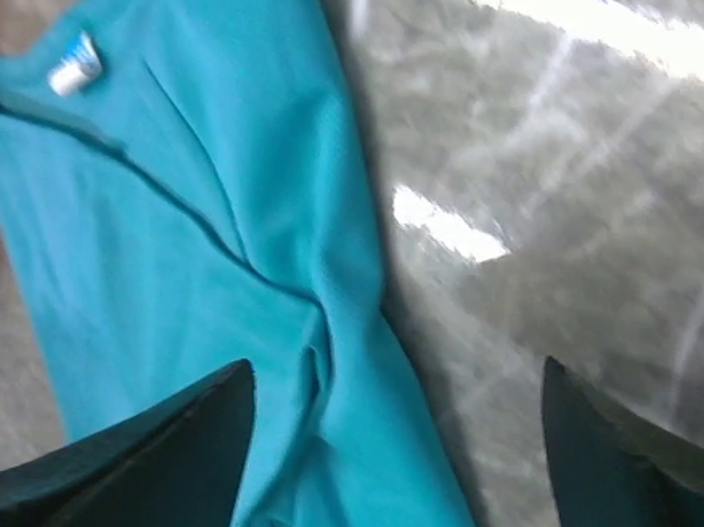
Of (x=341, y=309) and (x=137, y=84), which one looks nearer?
(x=341, y=309)

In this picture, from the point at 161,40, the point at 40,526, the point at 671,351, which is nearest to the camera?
the point at 40,526

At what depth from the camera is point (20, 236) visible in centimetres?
31.4

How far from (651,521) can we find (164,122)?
20.4 cm

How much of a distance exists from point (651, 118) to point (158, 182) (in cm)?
17.0

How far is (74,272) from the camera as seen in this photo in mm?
282

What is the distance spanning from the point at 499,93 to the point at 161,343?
16.5 centimetres

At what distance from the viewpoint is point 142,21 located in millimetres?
225

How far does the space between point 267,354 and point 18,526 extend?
14.7cm

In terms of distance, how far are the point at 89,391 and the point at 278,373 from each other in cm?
15.2

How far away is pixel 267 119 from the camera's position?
0.185m

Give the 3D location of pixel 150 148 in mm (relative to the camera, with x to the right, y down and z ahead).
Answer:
(-72, -41, 238)

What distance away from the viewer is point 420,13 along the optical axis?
164 mm

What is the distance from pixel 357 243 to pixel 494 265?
41mm

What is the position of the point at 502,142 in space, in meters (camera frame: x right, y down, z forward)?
(0.037, -0.030, 0.155)

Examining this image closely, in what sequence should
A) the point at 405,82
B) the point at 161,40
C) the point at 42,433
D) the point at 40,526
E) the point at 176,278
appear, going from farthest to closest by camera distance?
the point at 42,433 → the point at 176,278 → the point at 161,40 → the point at 405,82 → the point at 40,526

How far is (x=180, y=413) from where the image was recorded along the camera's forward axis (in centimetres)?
10.8

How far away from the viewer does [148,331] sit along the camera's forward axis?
25.6 centimetres

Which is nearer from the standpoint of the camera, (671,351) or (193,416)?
(193,416)

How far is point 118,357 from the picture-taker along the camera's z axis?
0.277m

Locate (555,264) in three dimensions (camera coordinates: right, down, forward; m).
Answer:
(0.050, 0.000, 0.152)

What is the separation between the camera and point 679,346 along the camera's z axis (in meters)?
0.136

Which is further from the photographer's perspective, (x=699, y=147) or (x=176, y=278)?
(x=176, y=278)
